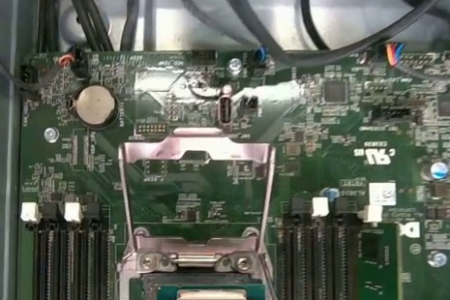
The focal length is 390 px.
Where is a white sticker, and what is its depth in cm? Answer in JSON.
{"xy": [382, 193], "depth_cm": 19.3}
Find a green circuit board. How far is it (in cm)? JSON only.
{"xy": [359, 130], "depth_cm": 19.5}
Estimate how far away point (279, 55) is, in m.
0.178
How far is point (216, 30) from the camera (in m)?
0.214
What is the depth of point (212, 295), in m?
0.160
